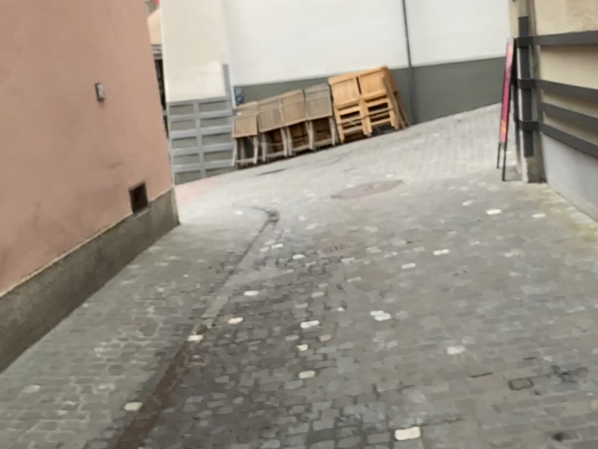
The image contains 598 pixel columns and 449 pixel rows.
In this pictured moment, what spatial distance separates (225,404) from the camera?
4095 mm

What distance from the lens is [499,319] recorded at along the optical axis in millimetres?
4529

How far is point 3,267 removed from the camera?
5.03 metres

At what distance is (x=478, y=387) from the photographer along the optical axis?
3.77 meters

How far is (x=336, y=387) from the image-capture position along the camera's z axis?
406 cm
